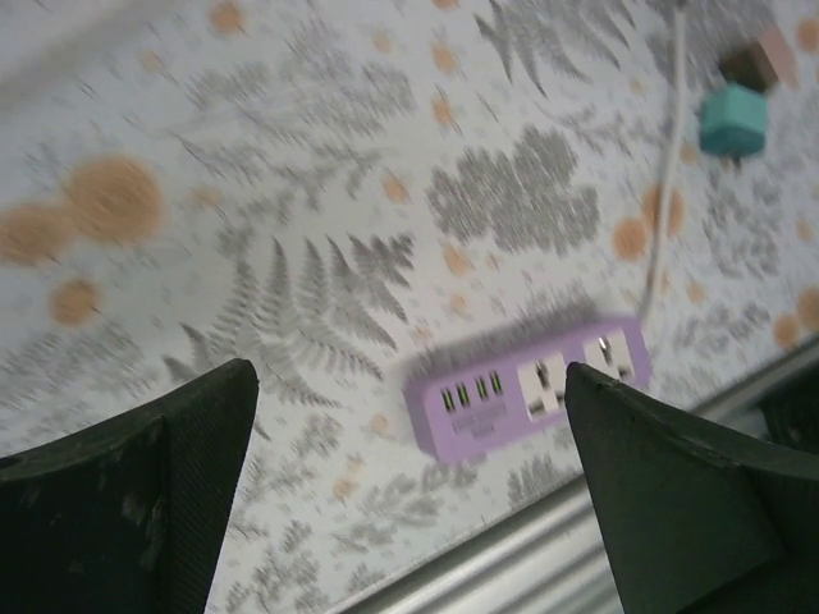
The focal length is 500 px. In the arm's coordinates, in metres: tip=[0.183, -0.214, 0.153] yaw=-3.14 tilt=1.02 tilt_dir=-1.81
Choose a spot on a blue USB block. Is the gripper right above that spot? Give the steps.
Blue USB block: at (735, 111)
Going straight down, the gripper lands at: (316, 365)
Error right in the picture ≈ 0.301 m
Error up in the picture ≈ 0.188 m
Picture right, in the arm's axes = (cos(yaw), sin(yaw)) = (cos(-3.14), sin(-3.14)) = (-1.000, -0.002)
Picture up, in the arm's axes = (-sin(yaw), cos(yaw)) = (0.002, -1.000)
Move = error right × picture right + error up × picture up = 0.301 × (-1.000, -0.002) + 0.188 × (0.002, -1.000) = (-0.301, -0.189) m
Goal = tip + move = (0.183, -0.214) + (-0.301, -0.189) = (-0.118, -0.403) m
Length of the move = √((-0.301)² + (-0.189)²) = 0.355 m
Lined up (within 0.02 m)? 0.355 ≥ 0.02, so no
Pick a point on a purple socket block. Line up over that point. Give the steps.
Purple socket block: at (495, 421)
Going straight down, the gripper lands at: (316, 365)
Error right in the picture ≈ 0.099 m
Error up in the picture ≈ -0.032 m
Picture right, in the arm's axes = (cos(yaw), sin(yaw)) = (cos(-3.14), sin(-3.14)) = (-1.000, -0.002)
Picture up, in the arm's axes = (-sin(yaw), cos(yaw)) = (0.002, -1.000)
Move = error right × picture right + error up × picture up = 0.099 × (-1.000, -0.002) + (-0.032) × (0.002, -1.000) = (-0.099, 0.032) m
Goal = tip + move = (0.183, -0.214) + (-0.099, 0.032) = (0.084, -0.182) m
Length of the move = √((-0.099)² + 0.032²) = 0.104 m
Lined up before moving (within 0.02 m)? 0.104 ≥ 0.02, so no
